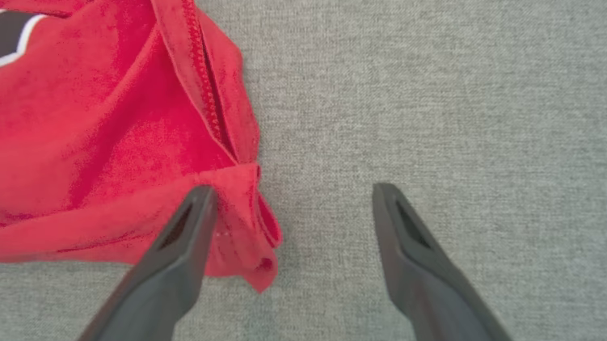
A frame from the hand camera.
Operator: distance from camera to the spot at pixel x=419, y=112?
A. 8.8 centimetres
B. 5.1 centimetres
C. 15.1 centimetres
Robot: C.
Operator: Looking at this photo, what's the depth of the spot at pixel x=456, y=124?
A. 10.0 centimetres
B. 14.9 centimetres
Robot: B.
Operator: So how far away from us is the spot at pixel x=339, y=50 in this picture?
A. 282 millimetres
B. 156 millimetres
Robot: B.
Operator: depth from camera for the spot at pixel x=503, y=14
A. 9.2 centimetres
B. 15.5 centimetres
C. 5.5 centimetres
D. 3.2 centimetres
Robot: B.
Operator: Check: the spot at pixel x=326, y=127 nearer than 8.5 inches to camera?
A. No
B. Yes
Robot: B.
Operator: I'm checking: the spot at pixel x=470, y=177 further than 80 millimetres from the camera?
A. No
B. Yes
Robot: B.
